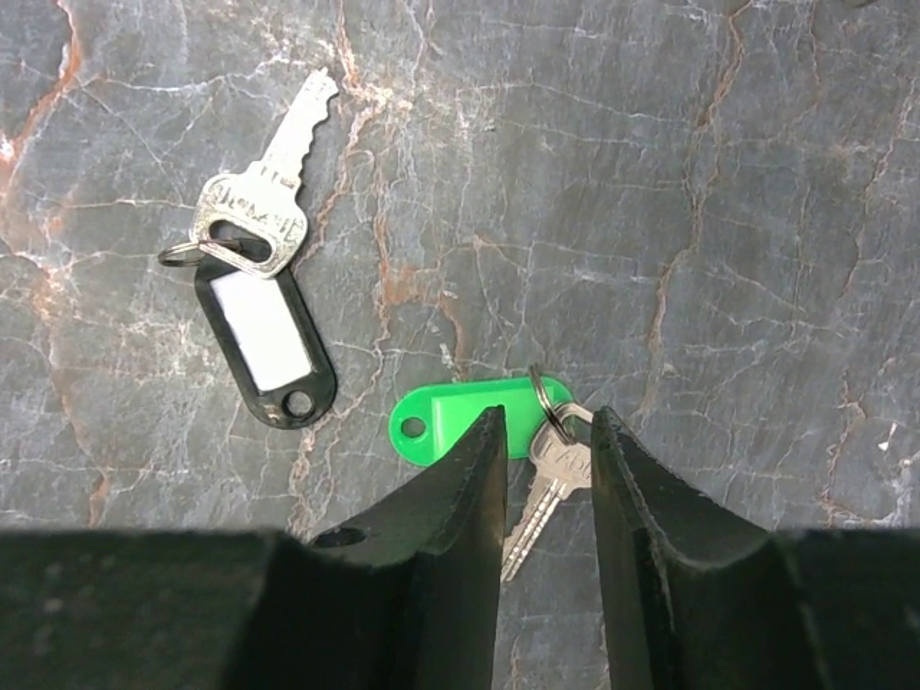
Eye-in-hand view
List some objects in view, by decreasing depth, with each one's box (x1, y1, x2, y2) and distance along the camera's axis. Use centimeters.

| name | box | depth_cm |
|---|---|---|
| silver key | [500, 402, 592, 582] | 16.8 |
| green key tag | [388, 377, 574, 466] | 15.8 |
| black plastic object | [194, 256, 336, 430] | 15.4 |
| black key tag | [194, 256, 336, 430] | 15.2 |
| silver key | [191, 69, 338, 279] | 14.9 |

